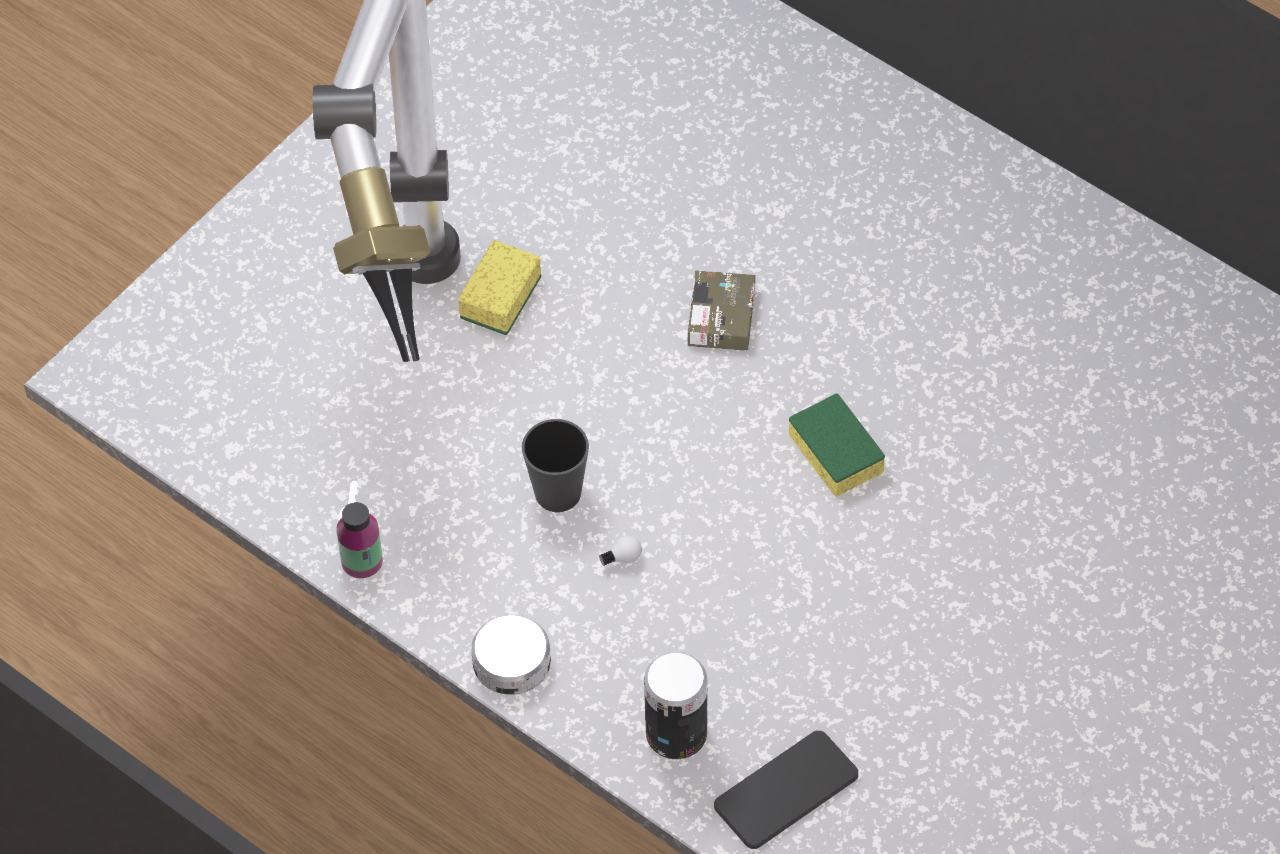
viewer distance to the box @ (721, 310): 4.37 m
the can @ (675, 705) depth: 3.98 m
the point at (800, 437) depth value: 4.28 m
the point at (533, 613) camera range: 4.18 m
measured depth of the cup @ (556, 463): 4.27 m
the point at (528, 458) depth estimate: 4.22 m
measured depth of the point at (24, 378): 5.25 m
